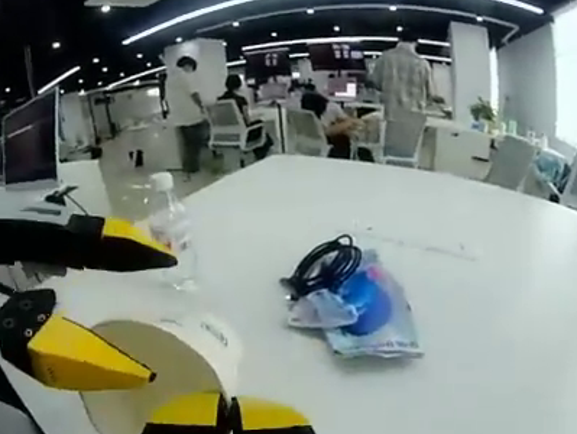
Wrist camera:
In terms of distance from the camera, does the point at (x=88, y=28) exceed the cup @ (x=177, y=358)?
yep

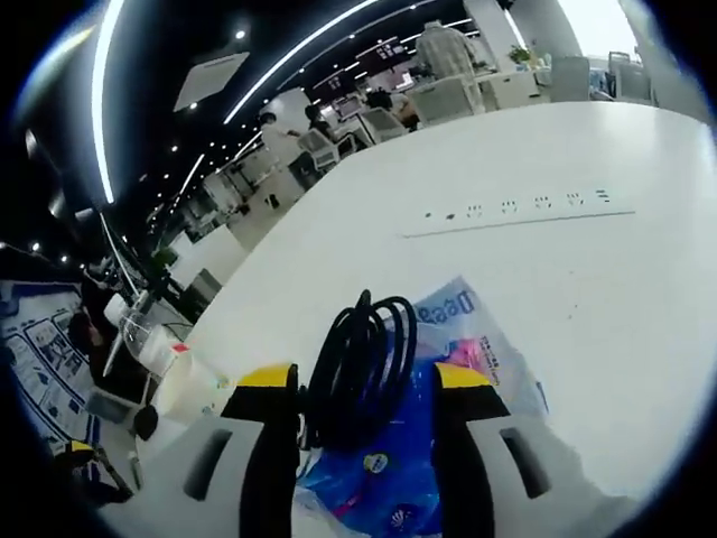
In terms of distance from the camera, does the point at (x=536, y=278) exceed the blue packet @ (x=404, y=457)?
yep

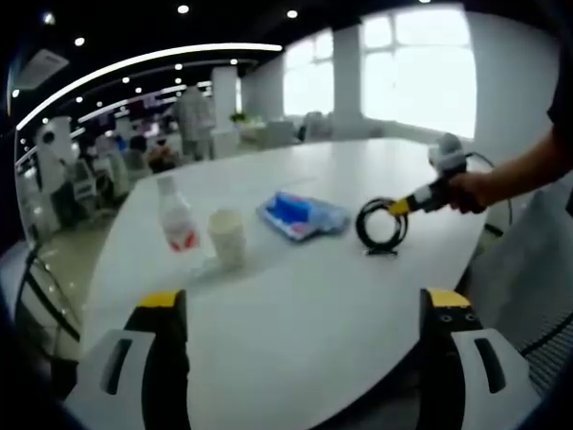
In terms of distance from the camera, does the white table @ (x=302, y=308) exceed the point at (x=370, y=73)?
nope

